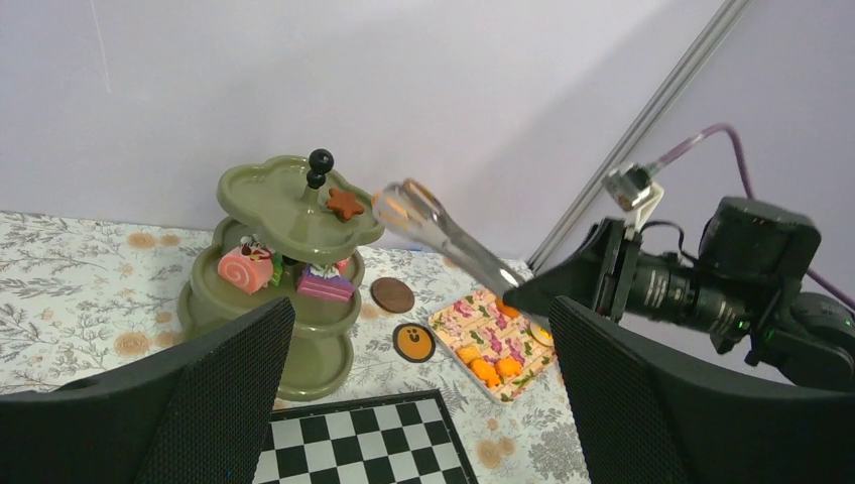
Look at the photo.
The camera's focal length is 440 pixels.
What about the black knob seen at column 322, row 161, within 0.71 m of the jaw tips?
Yes
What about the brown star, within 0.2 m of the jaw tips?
No
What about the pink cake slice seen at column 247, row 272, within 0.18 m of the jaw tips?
No
